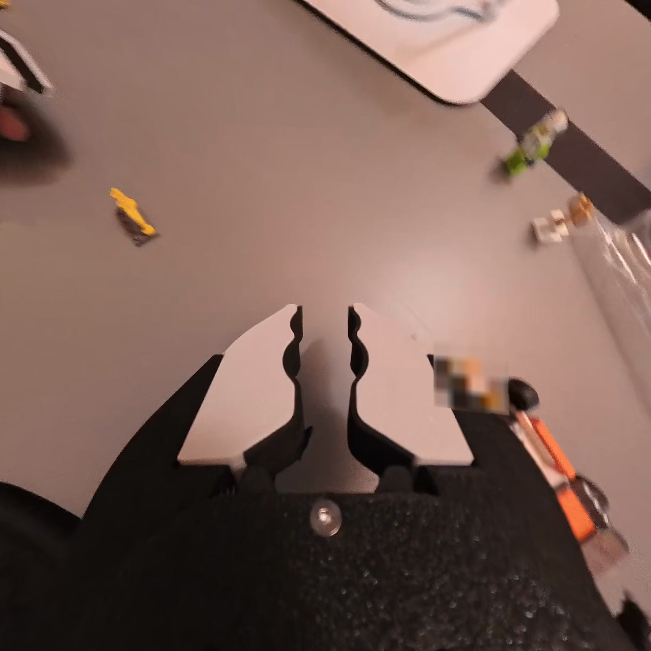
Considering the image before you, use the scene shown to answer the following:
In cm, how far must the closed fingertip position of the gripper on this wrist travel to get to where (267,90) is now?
20.0

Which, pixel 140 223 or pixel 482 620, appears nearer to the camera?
pixel 482 620

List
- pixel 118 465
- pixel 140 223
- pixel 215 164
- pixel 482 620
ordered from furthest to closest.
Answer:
pixel 215 164, pixel 140 223, pixel 118 465, pixel 482 620

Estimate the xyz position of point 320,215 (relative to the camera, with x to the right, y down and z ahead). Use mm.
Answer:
(-4, -80, 199)

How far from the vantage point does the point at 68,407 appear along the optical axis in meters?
0.166

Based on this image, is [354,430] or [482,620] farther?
[354,430]

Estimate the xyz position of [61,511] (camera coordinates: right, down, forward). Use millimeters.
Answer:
(-149, 105, 154)

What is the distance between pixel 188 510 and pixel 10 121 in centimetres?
26.3

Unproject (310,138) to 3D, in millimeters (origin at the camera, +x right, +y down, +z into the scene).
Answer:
(-12, -144, 211)

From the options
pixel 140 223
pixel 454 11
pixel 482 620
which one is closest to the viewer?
pixel 482 620

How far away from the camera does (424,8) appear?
0.231 metres

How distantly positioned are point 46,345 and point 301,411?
196 millimetres

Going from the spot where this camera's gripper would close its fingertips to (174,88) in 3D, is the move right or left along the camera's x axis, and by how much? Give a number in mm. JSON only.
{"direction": "left", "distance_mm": 119}

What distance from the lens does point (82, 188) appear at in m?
0.195

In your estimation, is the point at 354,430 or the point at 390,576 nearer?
the point at 390,576

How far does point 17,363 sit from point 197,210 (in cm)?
14.8

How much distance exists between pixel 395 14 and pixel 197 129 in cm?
19.7

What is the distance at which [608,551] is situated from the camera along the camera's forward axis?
0.443 ft

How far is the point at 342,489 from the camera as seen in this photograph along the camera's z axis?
16.4 cm

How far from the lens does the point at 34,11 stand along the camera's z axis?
0.222m

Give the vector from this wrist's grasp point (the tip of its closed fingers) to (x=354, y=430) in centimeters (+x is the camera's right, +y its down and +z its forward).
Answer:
(0.8, 3.7, -7.0)

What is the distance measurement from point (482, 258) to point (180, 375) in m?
0.222

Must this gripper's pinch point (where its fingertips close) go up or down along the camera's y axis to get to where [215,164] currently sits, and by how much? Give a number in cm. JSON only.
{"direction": "up", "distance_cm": 11.1}

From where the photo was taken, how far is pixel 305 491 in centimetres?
16.3

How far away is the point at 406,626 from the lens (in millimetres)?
38

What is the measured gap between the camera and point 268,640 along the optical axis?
0.122 feet

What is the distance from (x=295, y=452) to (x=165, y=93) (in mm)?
281
